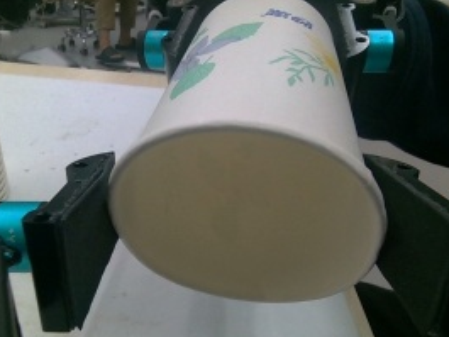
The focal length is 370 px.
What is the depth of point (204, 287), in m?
0.107
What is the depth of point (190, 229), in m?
0.084
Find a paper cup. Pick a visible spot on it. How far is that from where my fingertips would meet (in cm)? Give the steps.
Where the fingertips would meet: pixel (234, 198), depth ≈ 11.4 cm
Paper cup: pixel (246, 209), depth ≈ 7.8 cm
Forward = object depth - fingertip depth = 7.8 - 11.4 = -3.6 cm
Right of the fingertips ≈ 0.0 cm
Down from the fingertips ≈ 0.0 cm
Straight-line distance = √(forward² + right² + down²) = √((-3.6)² + 0.0² + 0.0²) = 3.6 cm
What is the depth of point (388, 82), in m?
0.254
